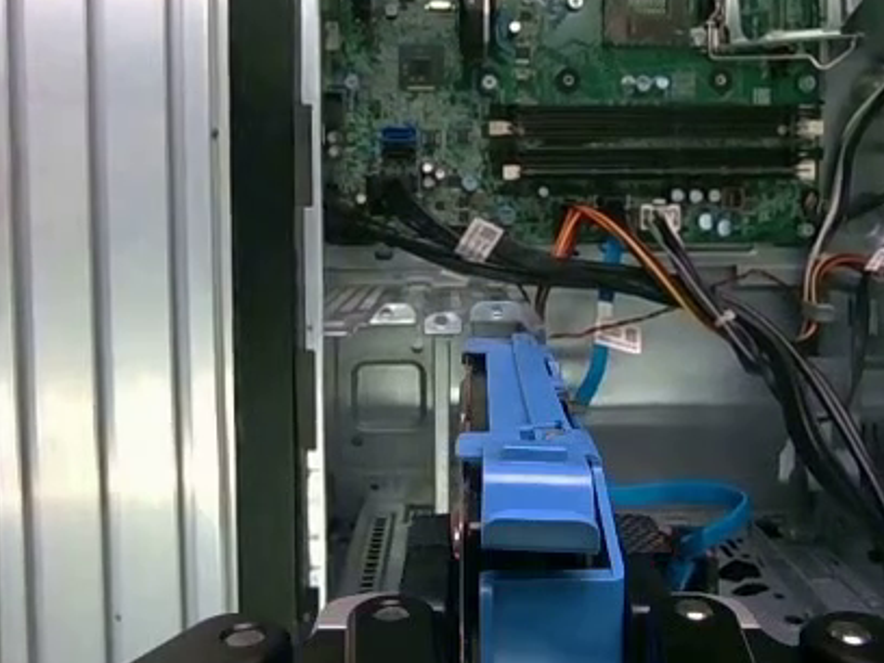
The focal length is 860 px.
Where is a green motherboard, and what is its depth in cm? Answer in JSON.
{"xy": [547, 94], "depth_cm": 41.9}
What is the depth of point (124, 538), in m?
0.440
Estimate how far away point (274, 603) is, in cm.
26.5
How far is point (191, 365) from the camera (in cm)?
43.8
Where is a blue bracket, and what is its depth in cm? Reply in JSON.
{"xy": [551, 609], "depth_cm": 12.6}
